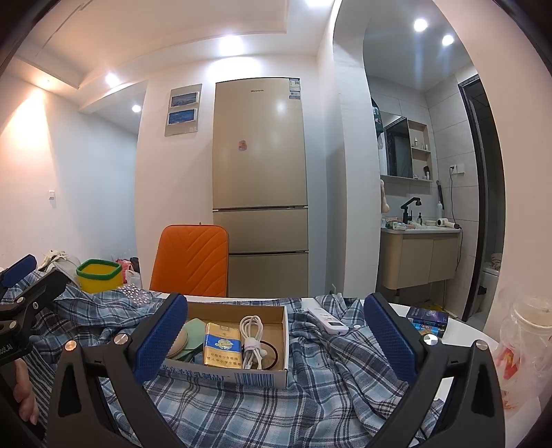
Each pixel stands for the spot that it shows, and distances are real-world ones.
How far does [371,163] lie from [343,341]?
3.908ft

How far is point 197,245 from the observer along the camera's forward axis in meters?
0.728

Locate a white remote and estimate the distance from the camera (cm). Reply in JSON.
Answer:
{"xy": [328, 321], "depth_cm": 35.2}

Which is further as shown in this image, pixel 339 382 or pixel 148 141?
pixel 148 141

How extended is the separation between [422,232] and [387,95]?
4.513 feet

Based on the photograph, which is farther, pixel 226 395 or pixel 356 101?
pixel 356 101

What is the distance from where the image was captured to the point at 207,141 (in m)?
1.564

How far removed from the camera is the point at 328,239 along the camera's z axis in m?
1.627

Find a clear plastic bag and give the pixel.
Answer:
[524,341]

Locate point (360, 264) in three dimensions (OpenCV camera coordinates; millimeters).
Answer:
(527, 201, 1250)

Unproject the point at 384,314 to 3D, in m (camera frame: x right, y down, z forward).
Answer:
(0.051, 0.039, 0.085)

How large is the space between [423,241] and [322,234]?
807 millimetres

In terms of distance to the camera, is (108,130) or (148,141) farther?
(108,130)

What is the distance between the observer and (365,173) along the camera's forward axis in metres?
1.191

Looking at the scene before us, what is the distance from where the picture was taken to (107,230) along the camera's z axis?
2.424 meters

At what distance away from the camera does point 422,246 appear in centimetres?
122.0

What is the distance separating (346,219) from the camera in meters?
1.224

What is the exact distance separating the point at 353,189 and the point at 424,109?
153.9 centimetres

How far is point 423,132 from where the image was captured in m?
1.549
